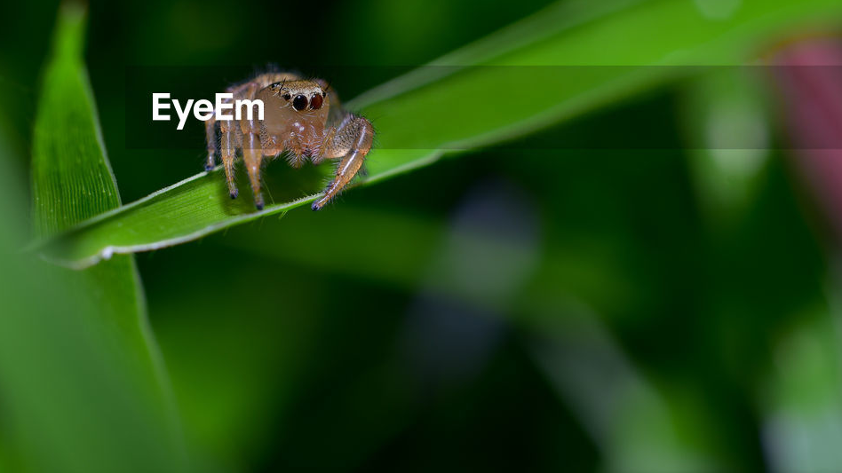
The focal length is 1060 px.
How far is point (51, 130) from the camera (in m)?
0.05
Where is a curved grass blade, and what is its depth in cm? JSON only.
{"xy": [89, 196], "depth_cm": 4.7}
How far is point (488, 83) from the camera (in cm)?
6.1
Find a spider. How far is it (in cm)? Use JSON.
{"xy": [290, 132], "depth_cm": 5.3}
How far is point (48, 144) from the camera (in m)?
0.05
